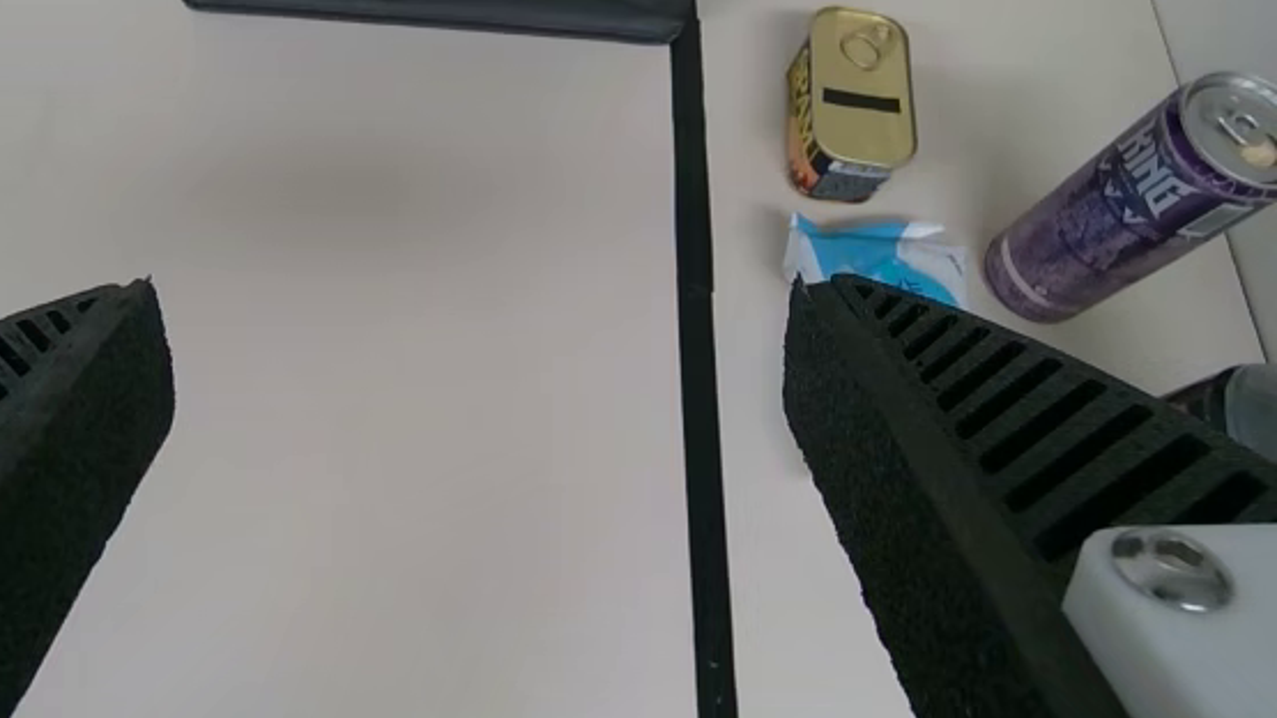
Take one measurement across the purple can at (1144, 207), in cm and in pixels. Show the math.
Real size ≈ 5.5 cm
Edge pixels: (1109, 147), (1175, 258)
Apparent size = √((1175 − 1109)² + (258 − 147)²) = 129 px
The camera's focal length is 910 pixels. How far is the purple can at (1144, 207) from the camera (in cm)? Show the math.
Depth = focal length × real size / apparent size = 910 × 5.5 / 129 = 38.8 cm
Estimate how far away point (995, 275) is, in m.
0.481
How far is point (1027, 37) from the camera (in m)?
0.562
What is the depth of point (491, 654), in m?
0.393
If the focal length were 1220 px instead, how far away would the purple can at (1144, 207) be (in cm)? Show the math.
Depth = focal length × real size / apparent size = 1220 × 5.5 / 129 = 52.0 cm
